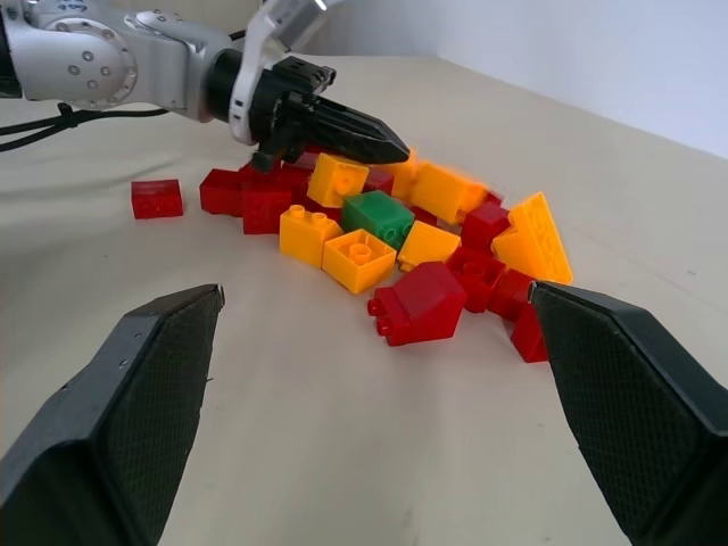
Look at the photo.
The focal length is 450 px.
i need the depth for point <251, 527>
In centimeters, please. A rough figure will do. around 15 centimeters
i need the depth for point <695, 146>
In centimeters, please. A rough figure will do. around 58 centimeters
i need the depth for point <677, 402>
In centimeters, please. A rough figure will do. around 6 centimeters
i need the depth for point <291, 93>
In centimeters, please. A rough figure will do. around 28 centimeters
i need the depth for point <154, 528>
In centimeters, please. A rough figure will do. around 7 centimeters
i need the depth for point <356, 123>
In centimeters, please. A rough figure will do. around 29 centimeters
